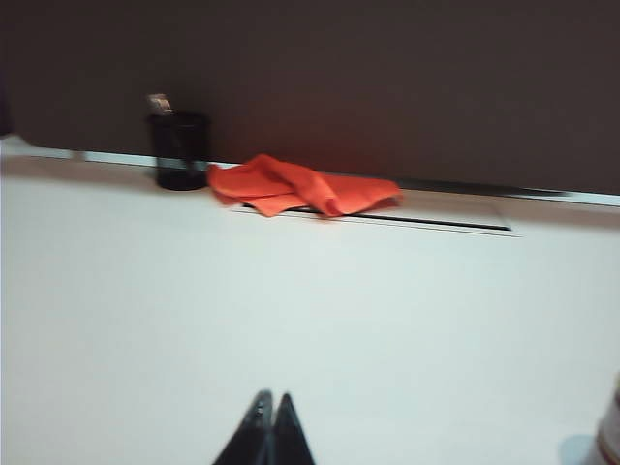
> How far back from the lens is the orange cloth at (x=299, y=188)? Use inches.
25.5 in.
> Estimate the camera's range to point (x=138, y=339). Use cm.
36.1 cm.
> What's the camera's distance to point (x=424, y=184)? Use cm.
74.1 cm.
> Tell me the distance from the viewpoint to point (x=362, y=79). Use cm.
64.4 cm.
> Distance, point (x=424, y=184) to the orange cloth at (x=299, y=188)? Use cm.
22.8 cm.
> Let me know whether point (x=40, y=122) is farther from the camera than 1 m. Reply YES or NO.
NO.
